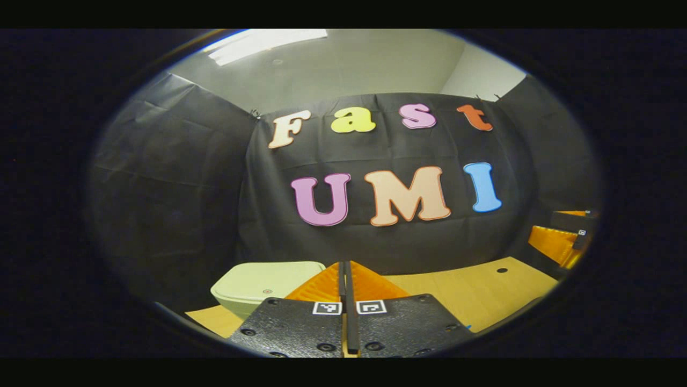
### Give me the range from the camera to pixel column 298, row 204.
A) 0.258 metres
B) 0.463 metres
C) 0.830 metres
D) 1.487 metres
C

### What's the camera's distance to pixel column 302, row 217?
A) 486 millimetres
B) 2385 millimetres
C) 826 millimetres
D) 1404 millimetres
C

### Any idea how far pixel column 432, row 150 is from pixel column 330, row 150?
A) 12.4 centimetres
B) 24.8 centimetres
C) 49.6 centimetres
C

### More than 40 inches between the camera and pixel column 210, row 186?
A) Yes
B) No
B

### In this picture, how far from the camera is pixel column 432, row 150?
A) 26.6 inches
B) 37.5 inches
A

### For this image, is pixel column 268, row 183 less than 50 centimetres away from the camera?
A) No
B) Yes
A

